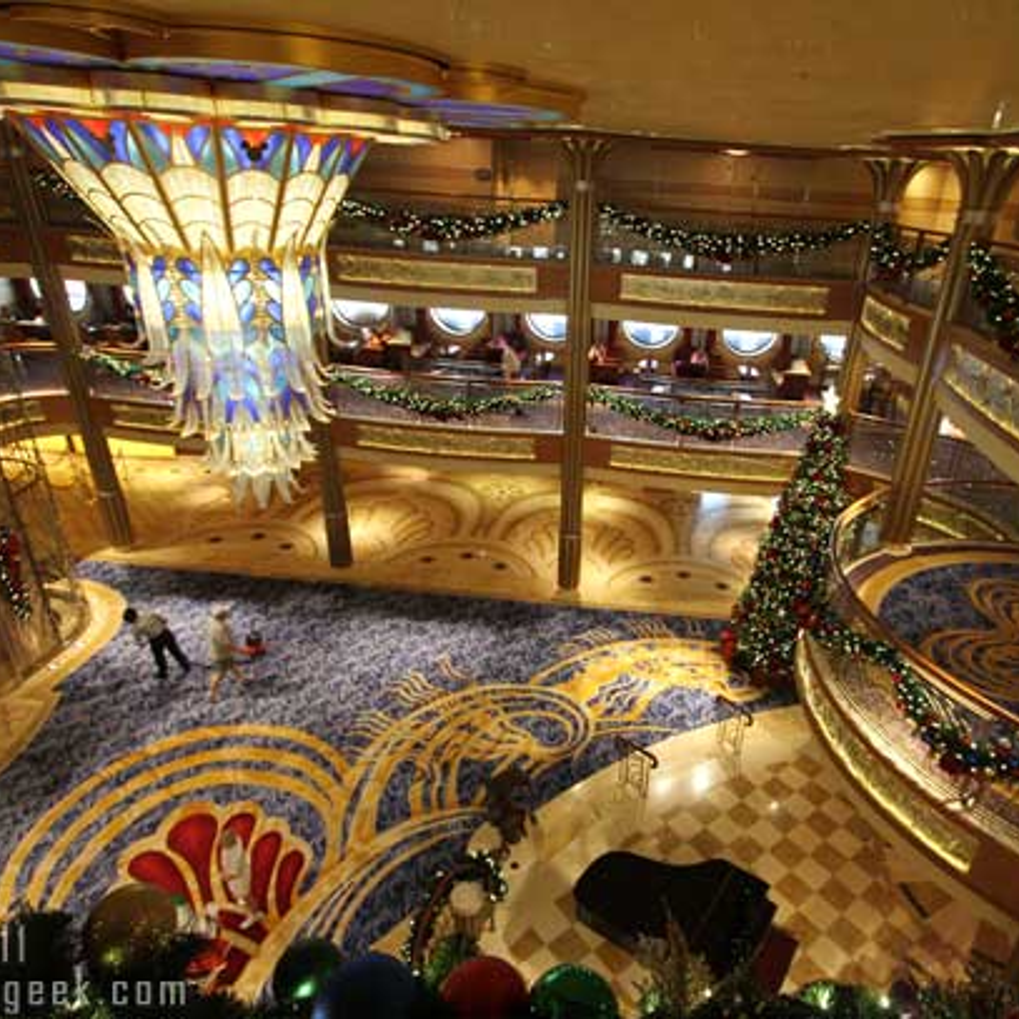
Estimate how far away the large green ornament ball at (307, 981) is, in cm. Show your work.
Edges: (326, 938), (282, 1018)
Physical size ~ 33.9 cm
Size in pixels = sqrt((326 - 282)**2 + (1018 - 938)**2) = 91 px
Focal length ~ 680 px
Depth = focal length * physical size / size in pixels = 680 * 33.9 / 91 = 253.3 cm
